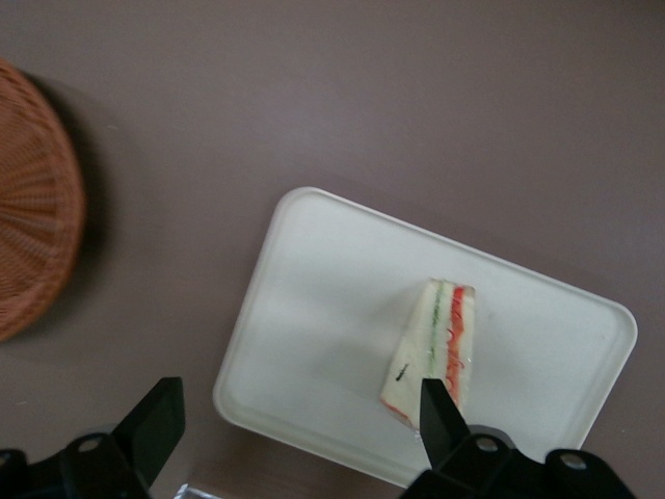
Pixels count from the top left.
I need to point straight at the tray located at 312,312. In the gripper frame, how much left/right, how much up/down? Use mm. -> Left 10 millimetres, down 49 millimetres.
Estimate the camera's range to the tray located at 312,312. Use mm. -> 417 millimetres.
